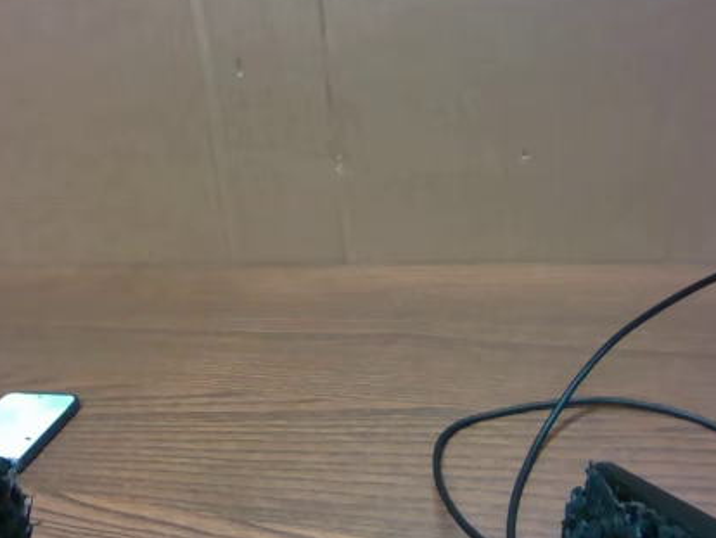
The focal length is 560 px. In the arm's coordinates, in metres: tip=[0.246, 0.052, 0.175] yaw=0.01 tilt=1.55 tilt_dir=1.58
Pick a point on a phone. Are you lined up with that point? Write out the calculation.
Phone: pixel (4, 431)
Where the gripper would land if lowered vertically: below the picture
Gap right in the picture: about -0.257 m
Gap up in the picture: about 0.264 m
Picture right, in the arm's axes = (cos(yaw), sin(yaw)) = (cos(0.01), sin(0.01)) = (1.000, 0.010)
Picture up, in the arm's axes = (-sin(yaw), cos(yaw)) = (-0.010, 1.000)
Move = gap right * picture right + gap up * picture up = -0.257 * (1.000, 0.010) + 0.264 * (-0.010, 1.000) = (-0.260, 0.261) m
Target = tip + move = (0.246, 0.052) + (-0.260, 0.261) = (-0.014, 0.313) m
Distance to move = sqrt((-0.260)^2 + 0.261^2) = 0.368 m
Lined up (within 0.02 m)? 0.368 >= 0.02, so no
